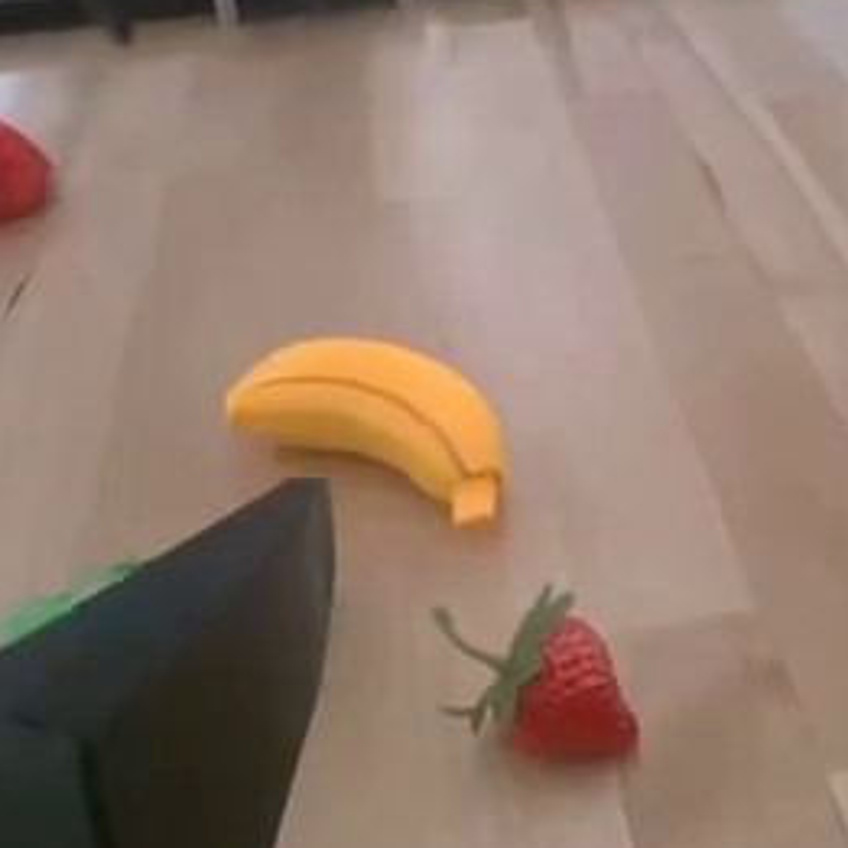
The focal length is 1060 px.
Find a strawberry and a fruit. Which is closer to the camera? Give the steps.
Strawberry: pixel (553, 700), depth ≈ 24.4 cm
Fruit: pixel (352, 398), depth ≈ 32.2 cm
Depths: 24.4 < 32.2
Closer: strawberry
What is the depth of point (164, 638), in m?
0.07
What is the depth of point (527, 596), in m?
0.29
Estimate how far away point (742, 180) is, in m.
0.46
